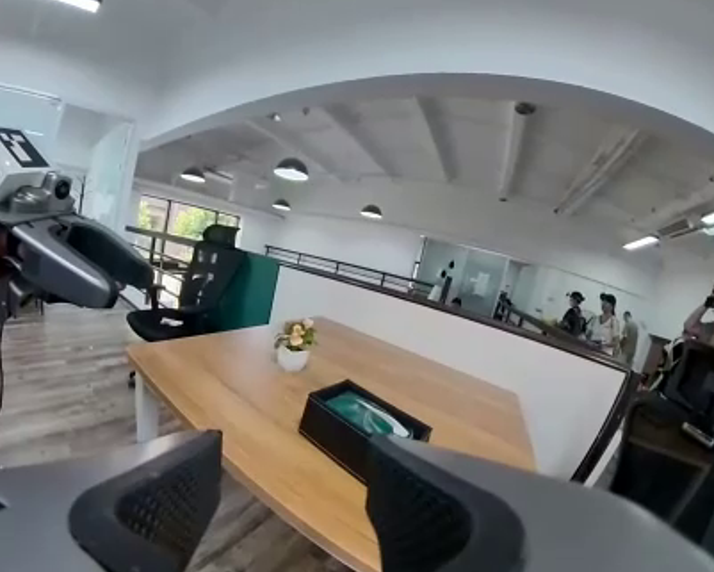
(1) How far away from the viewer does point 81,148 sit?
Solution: around 2.53 m
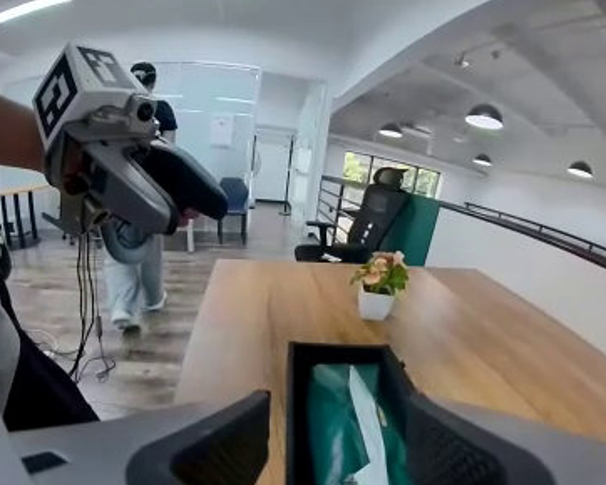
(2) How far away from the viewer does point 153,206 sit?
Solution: around 0.17 m
